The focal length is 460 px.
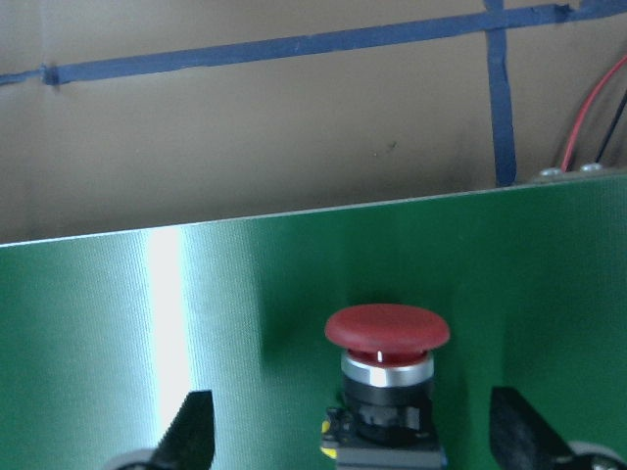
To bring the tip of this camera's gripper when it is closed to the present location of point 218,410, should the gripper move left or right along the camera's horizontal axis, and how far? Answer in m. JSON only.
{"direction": "left", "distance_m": 0.048}

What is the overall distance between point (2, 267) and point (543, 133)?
25.1cm

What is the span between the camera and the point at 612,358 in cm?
15.9

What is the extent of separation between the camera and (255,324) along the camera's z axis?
0.170 meters

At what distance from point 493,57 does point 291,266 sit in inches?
6.09

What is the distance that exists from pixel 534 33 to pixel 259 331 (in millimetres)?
198

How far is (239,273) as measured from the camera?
0.171 meters

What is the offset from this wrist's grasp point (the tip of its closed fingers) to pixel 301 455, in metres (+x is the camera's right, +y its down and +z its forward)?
(-0.017, 0.025, 0.009)

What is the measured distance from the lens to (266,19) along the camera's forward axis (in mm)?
240

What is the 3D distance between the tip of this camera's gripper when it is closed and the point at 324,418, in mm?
16

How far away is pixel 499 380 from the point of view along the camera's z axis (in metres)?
0.163

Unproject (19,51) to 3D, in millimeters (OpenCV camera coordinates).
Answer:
(-166, -103, 253)

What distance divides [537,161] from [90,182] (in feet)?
0.774

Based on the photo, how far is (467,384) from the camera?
0.537 ft

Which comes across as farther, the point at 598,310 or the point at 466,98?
the point at 466,98

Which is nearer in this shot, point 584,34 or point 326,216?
point 326,216

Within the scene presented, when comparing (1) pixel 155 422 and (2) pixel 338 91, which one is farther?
(2) pixel 338 91

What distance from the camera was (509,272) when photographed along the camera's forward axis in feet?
0.530

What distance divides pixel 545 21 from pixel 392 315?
176 millimetres

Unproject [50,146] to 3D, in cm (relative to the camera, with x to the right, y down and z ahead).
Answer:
(-14.7, -4.9, 25.2)

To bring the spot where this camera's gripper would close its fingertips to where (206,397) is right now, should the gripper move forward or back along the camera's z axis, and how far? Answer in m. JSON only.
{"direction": "back", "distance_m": 0.020}

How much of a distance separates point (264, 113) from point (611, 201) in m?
0.163

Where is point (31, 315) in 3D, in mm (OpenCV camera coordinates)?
(-112, 32, 179)

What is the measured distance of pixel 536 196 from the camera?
16.0 centimetres

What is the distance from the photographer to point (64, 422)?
0.178m
